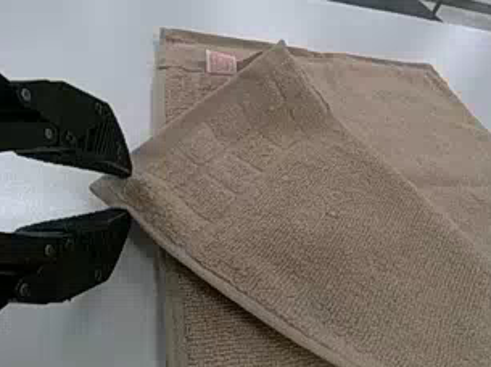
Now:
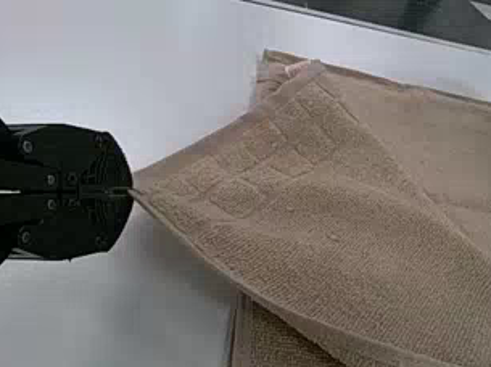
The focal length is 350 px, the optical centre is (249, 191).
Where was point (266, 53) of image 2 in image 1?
[163, 33]
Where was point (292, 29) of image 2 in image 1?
[192, 1]
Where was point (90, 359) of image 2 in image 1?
out of view
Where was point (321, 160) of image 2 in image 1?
[231, 151]
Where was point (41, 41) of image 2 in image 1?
out of view
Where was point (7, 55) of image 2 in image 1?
out of view
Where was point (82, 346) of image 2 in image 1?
out of view
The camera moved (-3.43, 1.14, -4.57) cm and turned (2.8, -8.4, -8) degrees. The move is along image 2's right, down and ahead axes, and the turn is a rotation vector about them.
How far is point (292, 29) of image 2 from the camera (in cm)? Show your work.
In image 1: (192, 1)
Lens distortion: small
Corrected for the turn = (192, 1) rotated by (-2.8, 8.4, 8) degrees = (269, 22)
Parallax in x = 269 - 292 = -23 px
Pixels from centre = 269 - 249 = 20 px
Depth = (focal length × move right - pixels from centre × move ahead) / parallax = (350 × (-3.43) - 20 × (-4.57)) / (-23) = (-1200.5 - (-91.4)) / (-23) = -1109.1 / (-23) = 48.2 cm
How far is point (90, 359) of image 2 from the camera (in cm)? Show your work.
In image 1: out of view, so can't triangulate
Depth ≈ 17.2 cm
